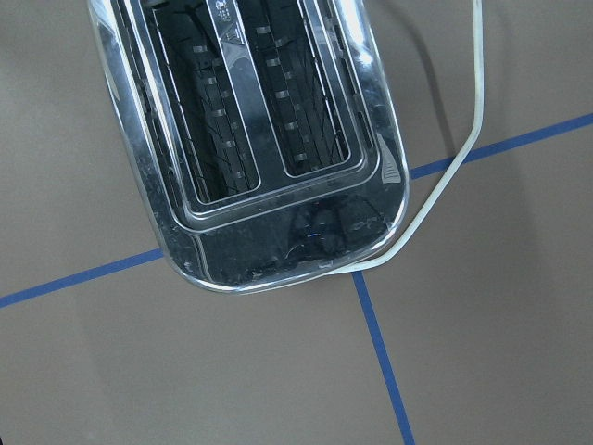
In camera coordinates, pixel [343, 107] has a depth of 240 mm.
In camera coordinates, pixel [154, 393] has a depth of 429 mm.
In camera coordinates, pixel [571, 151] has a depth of 407 mm.
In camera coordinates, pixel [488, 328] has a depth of 411 mm.
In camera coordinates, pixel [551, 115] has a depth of 408 mm.
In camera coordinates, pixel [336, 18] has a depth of 242 mm.
